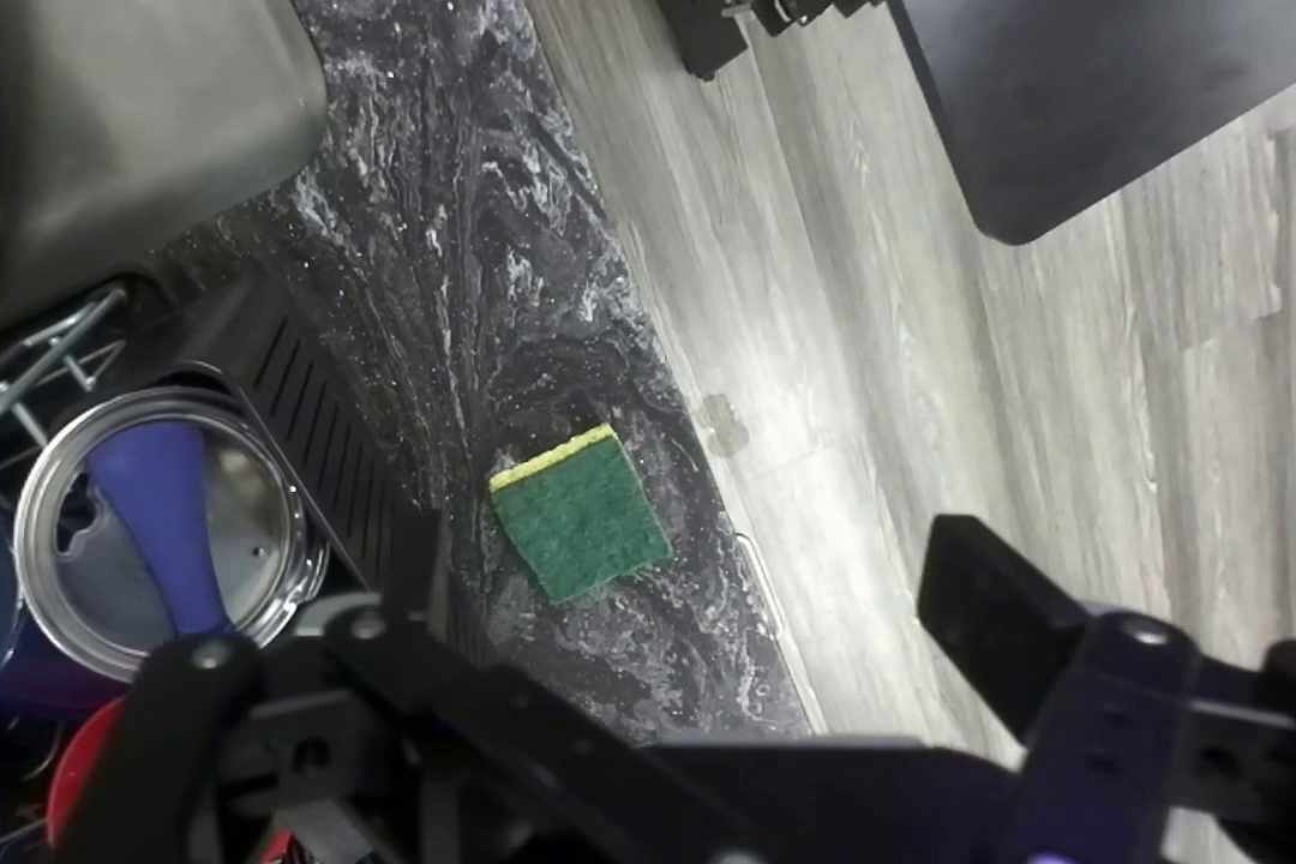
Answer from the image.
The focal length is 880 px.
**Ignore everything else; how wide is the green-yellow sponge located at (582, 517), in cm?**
7.4

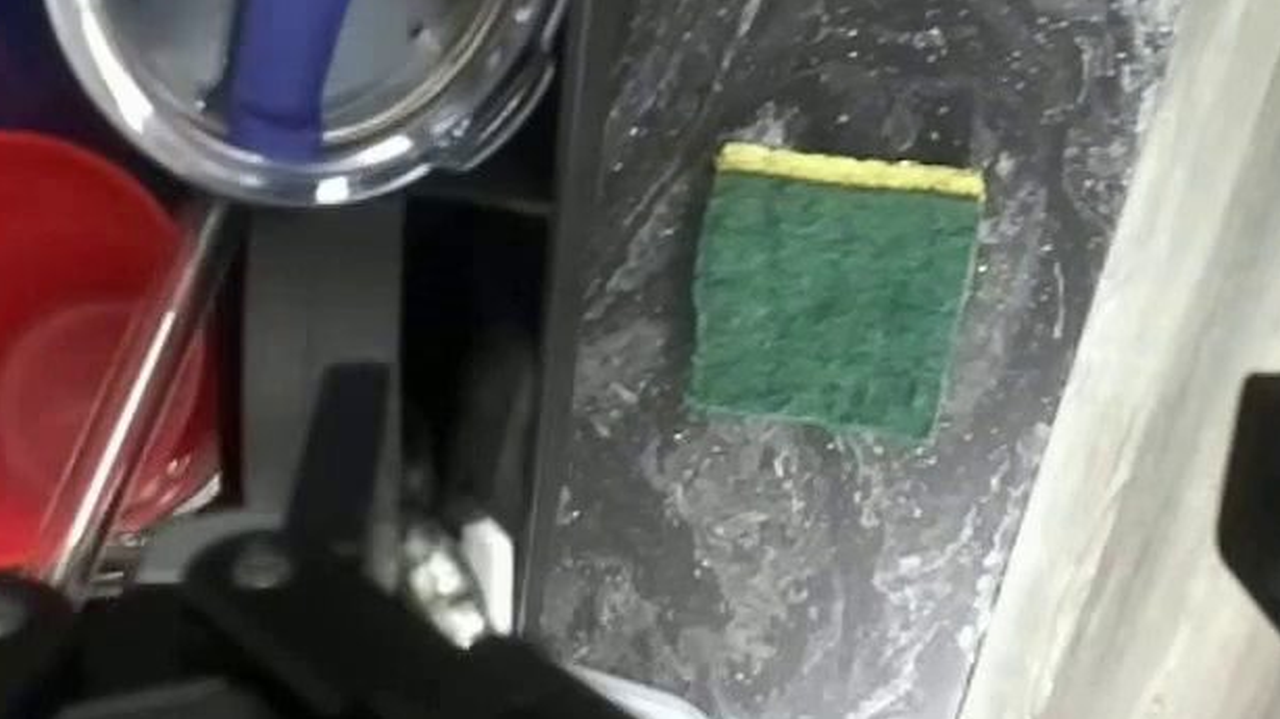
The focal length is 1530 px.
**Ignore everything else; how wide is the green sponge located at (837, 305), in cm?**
7.3

